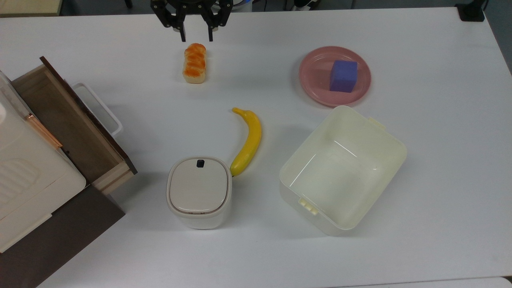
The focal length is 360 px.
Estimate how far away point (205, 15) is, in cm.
61.6
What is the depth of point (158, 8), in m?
0.600
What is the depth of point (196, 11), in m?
0.613
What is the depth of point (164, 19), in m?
0.623
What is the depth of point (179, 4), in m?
0.595
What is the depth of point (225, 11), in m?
0.618
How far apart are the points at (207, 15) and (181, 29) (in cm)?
6.6
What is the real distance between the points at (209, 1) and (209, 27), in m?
0.062
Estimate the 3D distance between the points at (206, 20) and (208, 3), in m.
0.036
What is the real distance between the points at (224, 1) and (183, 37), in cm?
11.7
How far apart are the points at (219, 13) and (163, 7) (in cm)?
10.0
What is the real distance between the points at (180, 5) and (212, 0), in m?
0.054
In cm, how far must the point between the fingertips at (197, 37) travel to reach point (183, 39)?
2.8
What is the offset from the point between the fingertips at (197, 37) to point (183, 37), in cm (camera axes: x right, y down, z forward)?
-2.3, 0.4, -1.4
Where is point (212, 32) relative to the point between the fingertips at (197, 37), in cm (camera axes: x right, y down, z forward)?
3.2, -0.3, -2.0
